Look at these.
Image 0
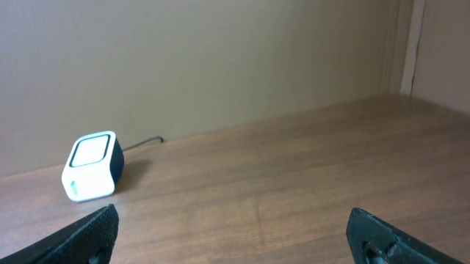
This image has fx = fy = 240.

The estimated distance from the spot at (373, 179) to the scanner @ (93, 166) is 48cm.
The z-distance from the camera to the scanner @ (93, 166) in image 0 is 44cm.
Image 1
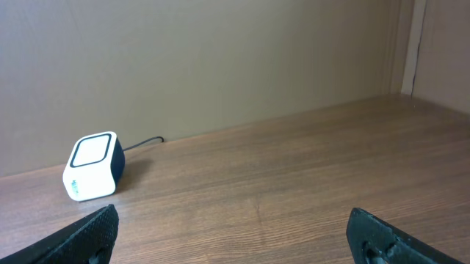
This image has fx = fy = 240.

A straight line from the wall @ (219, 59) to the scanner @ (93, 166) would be 35cm long.
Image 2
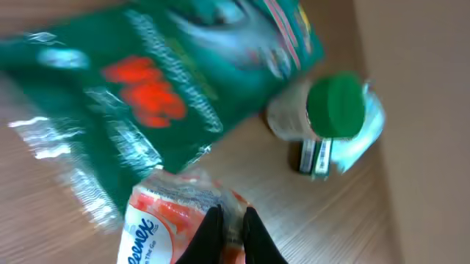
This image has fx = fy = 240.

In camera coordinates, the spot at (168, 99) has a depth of 20cm.
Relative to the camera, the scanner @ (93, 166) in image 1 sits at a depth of 44cm.
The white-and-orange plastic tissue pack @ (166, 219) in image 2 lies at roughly 10cm from the camera.
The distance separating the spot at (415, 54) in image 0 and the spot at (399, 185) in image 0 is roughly 44cm.
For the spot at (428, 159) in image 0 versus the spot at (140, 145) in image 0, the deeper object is the spot at (140, 145) in image 0.
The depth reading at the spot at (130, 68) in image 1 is 54cm.
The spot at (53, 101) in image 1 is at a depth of 55cm.
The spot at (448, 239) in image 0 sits 26cm from the camera.
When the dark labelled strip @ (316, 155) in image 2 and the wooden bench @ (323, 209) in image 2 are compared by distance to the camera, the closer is the dark labelled strip.
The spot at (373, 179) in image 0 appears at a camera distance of 36cm.
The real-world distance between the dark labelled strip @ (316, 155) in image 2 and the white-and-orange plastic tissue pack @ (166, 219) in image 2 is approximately 23cm.
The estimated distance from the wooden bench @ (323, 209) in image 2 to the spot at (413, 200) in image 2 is 21cm.
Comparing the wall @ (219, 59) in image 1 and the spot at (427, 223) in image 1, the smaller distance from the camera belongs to the spot at (427, 223) in image 1.
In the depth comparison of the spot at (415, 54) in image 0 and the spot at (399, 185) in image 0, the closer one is the spot at (399, 185) in image 0.
